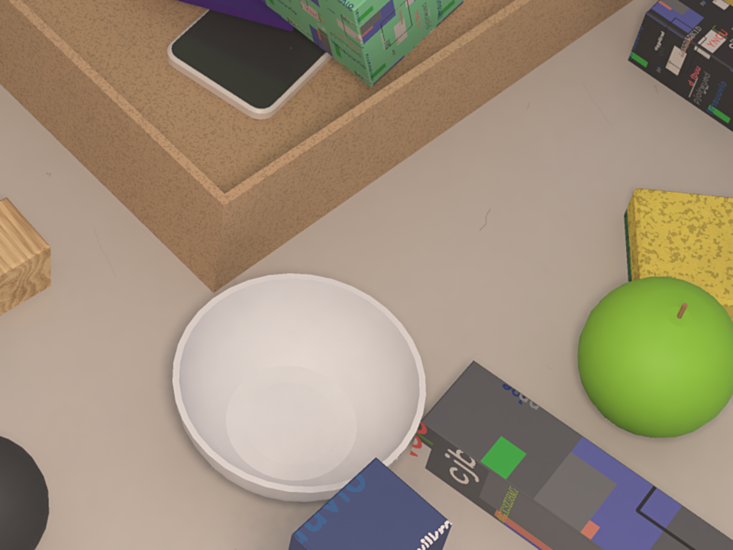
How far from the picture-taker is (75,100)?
3.066 feet

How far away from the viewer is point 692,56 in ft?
3.373

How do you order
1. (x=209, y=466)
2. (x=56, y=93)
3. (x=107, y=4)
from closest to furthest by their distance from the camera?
1. (x=209, y=466)
2. (x=56, y=93)
3. (x=107, y=4)

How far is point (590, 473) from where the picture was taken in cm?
86.5

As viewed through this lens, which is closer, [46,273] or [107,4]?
[46,273]

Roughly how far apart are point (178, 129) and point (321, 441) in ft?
0.663

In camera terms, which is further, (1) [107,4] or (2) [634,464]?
(1) [107,4]

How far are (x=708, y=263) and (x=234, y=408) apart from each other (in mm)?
260

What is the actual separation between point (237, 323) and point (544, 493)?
17.0cm

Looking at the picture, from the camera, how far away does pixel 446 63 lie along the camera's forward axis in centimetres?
95.4

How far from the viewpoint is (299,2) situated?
963 mm

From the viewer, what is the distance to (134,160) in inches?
36.31

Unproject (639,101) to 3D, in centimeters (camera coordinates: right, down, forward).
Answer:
(15.5, -9.8, 104.9)

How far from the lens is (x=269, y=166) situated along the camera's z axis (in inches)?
35.14

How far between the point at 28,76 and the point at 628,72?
1.120 feet

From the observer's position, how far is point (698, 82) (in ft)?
3.406

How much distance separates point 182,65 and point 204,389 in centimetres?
20.9

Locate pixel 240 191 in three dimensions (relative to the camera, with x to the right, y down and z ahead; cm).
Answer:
(-6.0, -4.0, 88.2)

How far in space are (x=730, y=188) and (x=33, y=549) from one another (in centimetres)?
43.9

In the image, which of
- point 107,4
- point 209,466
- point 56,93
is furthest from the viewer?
point 107,4

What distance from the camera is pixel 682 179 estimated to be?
1021 millimetres

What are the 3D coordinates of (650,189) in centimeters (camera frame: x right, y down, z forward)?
(15.6, -4.7, 101.4)
